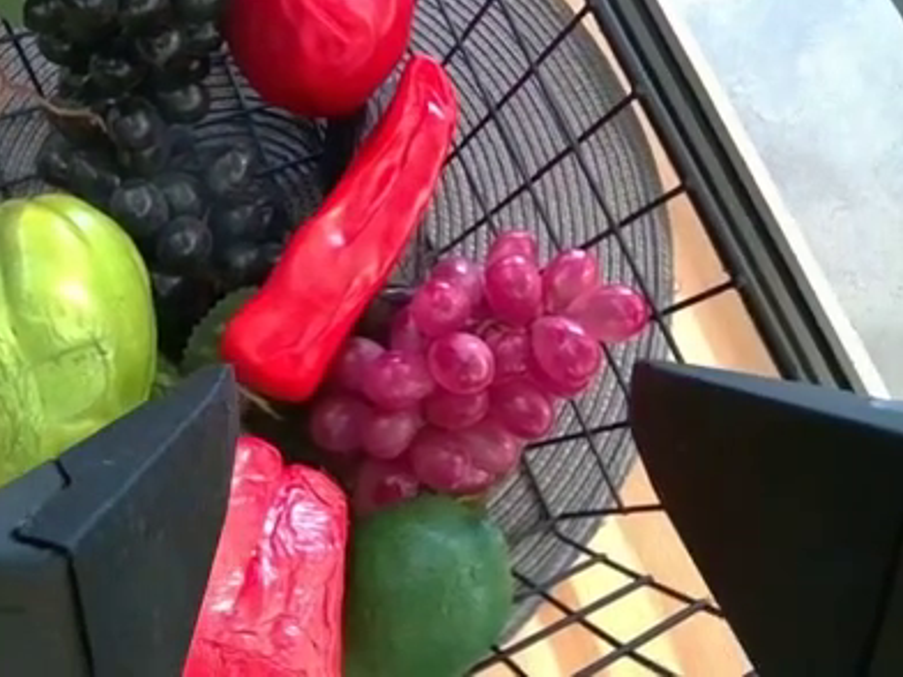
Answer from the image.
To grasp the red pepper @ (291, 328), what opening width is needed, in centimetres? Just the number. 2.9
